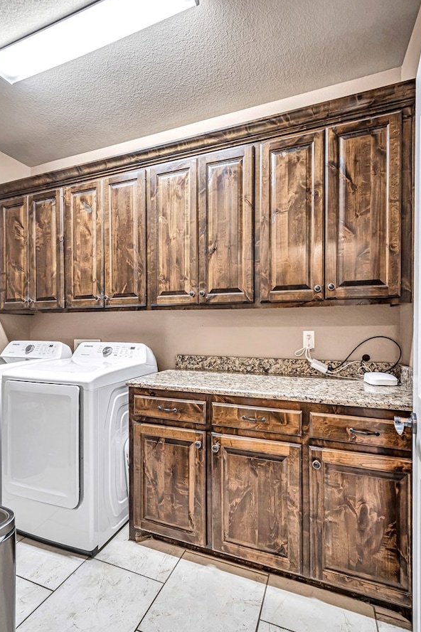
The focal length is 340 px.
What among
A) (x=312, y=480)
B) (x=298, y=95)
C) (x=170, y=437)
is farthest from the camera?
(x=298, y=95)

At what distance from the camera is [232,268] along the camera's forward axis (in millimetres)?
2008

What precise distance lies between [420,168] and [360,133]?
0.79 m

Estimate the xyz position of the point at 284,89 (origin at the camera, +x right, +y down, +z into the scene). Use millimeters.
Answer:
(462, -1404, 2157)

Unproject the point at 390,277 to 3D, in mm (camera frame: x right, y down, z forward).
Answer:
(881, -186, 1672)

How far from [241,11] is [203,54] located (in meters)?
0.30

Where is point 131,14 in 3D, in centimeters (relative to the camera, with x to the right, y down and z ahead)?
(-36, -137, 159)

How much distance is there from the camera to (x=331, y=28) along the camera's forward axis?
170cm

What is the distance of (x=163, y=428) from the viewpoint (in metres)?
1.84

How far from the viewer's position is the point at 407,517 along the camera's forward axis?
1.38m

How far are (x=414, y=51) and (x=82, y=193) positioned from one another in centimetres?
211

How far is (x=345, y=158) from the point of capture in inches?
69.5

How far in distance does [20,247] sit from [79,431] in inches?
66.4

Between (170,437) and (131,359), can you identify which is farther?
(131,359)

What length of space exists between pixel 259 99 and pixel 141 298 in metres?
1.51

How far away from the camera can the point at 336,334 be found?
2099 mm

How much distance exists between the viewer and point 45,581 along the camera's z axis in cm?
162

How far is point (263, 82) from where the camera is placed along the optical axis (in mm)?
2076

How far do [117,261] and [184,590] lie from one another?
6.26 feet

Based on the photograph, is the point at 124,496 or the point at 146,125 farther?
the point at 146,125

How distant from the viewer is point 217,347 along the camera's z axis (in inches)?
94.3

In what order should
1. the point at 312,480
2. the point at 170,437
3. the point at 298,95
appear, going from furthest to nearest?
the point at 298,95
the point at 170,437
the point at 312,480
